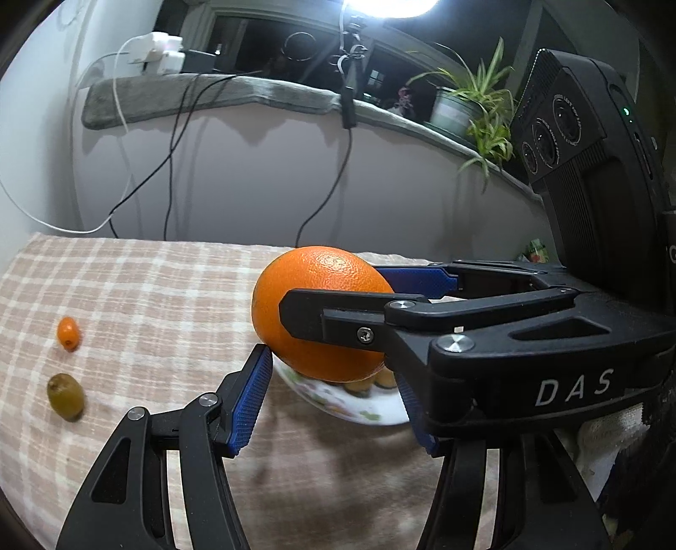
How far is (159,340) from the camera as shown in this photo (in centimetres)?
17.6

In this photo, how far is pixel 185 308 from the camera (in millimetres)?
209

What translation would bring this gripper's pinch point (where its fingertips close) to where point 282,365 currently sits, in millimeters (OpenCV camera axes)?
(-35, 22, 37)

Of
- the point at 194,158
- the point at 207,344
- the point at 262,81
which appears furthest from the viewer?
the point at 194,158

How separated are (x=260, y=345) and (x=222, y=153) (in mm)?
361

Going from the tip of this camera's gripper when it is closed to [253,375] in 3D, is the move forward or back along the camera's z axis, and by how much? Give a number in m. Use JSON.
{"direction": "back", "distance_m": 0.039}

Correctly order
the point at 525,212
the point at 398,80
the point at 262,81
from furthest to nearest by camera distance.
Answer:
the point at 398,80 → the point at 525,212 → the point at 262,81

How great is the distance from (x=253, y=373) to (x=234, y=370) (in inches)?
4.28

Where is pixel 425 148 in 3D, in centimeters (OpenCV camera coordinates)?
(17.1, -24.6, 41.8)

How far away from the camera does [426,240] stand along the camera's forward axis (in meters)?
0.58

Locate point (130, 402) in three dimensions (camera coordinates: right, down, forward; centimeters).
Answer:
(-14.7, 8.8, 13.0)

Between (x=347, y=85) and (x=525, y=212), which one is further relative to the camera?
(x=525, y=212)

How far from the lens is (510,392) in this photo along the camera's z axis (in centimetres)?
3.9

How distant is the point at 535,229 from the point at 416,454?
817 millimetres

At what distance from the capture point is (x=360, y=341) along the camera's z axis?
0.07 m

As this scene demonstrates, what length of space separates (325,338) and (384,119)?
410 millimetres

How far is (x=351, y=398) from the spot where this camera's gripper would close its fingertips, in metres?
0.07

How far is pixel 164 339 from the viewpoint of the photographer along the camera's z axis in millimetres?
179

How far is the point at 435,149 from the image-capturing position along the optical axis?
421 mm

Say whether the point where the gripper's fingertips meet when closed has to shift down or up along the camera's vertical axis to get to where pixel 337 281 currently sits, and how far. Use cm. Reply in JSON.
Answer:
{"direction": "up", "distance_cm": 3.5}

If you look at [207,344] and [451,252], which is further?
[451,252]

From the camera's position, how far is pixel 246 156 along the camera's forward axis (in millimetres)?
365

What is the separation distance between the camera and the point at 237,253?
28.5 centimetres

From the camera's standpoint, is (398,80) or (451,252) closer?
(451,252)

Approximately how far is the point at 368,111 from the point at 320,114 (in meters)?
0.08

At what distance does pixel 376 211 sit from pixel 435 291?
0.39 m

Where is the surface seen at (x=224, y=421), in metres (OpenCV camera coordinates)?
(-0.034, 0.043, 0.067)
